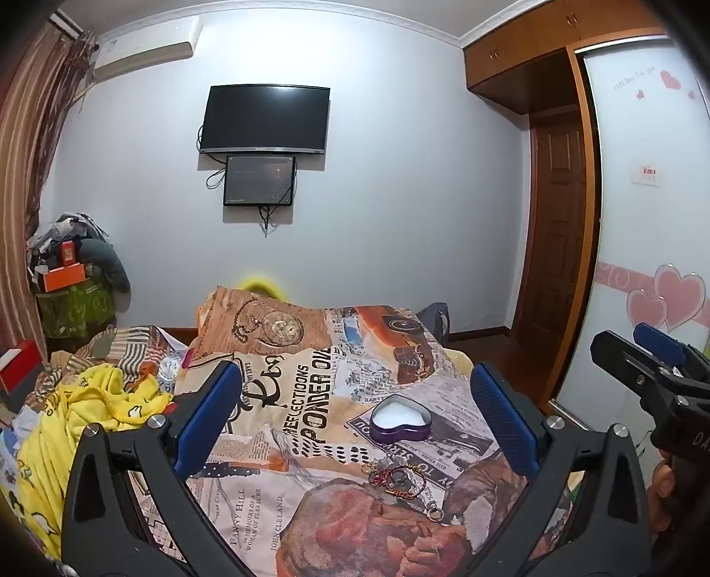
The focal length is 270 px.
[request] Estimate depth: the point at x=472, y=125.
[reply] Approximately 1.666 m.
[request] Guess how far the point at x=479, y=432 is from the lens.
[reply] 0.381 m or so.
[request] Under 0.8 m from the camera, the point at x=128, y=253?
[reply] No
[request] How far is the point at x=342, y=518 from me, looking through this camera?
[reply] 0.216 m, roughly.
